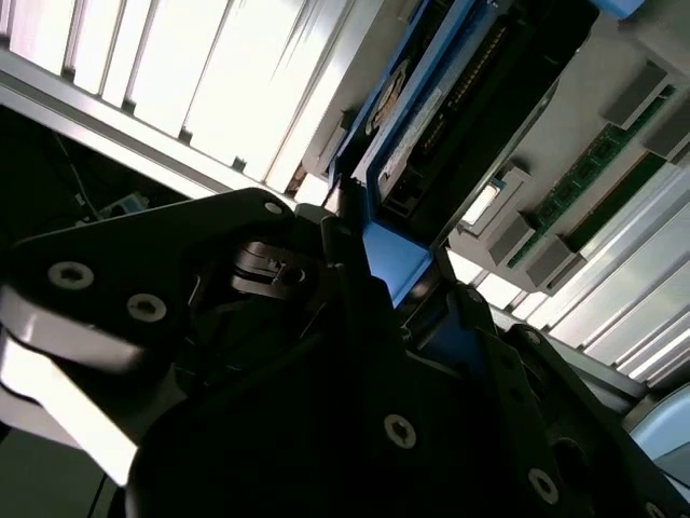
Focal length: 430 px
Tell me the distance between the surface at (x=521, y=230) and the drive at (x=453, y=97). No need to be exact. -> Somewhere around 7 inches.
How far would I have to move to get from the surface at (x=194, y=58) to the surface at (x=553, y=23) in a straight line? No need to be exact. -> 9 inches
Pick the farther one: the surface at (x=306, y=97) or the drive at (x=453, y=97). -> The more distant is the surface at (x=306, y=97).
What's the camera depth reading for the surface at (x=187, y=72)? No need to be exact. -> Depth: 10 inches.
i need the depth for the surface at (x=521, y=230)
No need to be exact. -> 11 inches, roughly.
